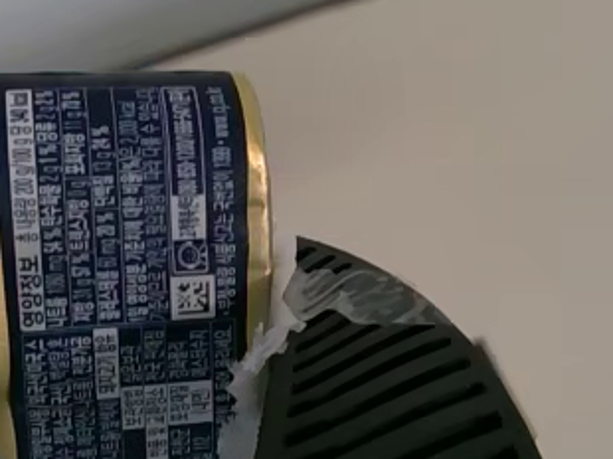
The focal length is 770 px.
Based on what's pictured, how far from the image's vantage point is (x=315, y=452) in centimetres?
8.6

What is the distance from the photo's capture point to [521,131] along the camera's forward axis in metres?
0.42

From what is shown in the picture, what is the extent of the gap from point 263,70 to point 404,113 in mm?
77

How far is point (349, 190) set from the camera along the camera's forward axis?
1.289 feet

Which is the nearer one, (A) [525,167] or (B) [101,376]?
(B) [101,376]

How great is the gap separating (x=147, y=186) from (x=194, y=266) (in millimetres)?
13

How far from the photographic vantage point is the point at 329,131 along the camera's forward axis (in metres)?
0.40

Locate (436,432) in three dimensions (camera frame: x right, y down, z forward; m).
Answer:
(0.014, 0.023, 0.091)

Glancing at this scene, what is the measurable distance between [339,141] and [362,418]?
12.52 inches

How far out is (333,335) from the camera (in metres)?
0.11

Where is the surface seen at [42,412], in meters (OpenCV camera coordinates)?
(-0.037, 0.026, 0.104)

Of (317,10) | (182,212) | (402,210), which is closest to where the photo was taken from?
(182,212)

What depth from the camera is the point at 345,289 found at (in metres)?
0.12

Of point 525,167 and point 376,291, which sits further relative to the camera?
point 525,167

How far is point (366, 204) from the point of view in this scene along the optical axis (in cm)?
39.1

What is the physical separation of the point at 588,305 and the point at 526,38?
5.89 inches

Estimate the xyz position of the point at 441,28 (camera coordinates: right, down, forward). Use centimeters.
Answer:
(7.2, -10.9, 43.7)

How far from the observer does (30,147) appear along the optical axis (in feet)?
0.33

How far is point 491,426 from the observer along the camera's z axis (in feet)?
0.31

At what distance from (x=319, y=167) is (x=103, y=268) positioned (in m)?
0.29

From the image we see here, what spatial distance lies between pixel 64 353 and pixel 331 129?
312 mm

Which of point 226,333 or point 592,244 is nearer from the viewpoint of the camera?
point 226,333

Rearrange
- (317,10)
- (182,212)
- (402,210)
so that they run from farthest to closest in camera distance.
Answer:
(317,10) > (402,210) > (182,212)
